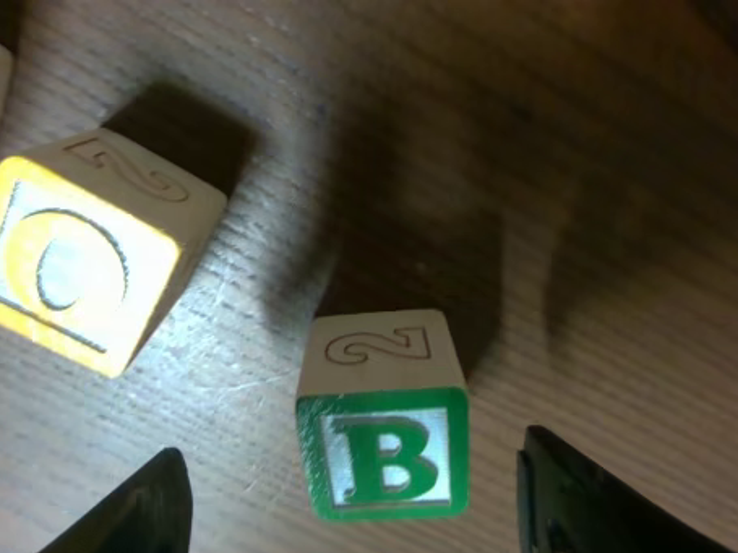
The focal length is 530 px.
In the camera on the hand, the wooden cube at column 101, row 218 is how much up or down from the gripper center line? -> 0.048 metres up
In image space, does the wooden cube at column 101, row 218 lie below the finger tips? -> no
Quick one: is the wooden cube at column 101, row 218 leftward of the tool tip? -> yes
